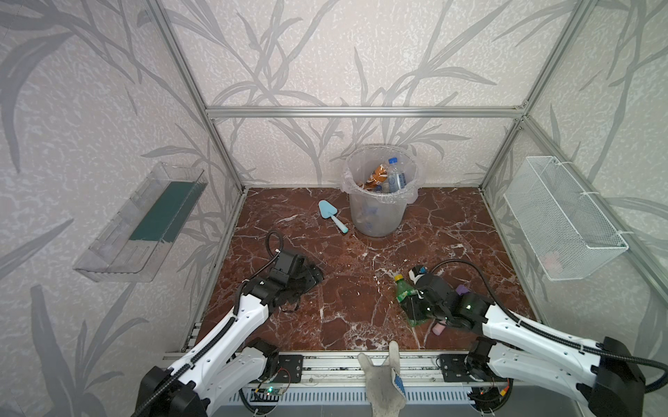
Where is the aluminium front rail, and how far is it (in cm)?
(253, 368), 60.0 cm
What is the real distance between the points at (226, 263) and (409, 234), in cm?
73.2
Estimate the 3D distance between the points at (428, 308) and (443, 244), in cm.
41.1
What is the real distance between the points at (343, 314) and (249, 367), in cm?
34.2
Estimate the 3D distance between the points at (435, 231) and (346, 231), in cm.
37.6
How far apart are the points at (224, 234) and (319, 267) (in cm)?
47.7
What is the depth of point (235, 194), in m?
1.270
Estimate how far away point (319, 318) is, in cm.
85.0
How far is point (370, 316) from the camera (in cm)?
85.3
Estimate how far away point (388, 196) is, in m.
0.824
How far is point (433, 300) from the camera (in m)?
0.628
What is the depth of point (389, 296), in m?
0.894
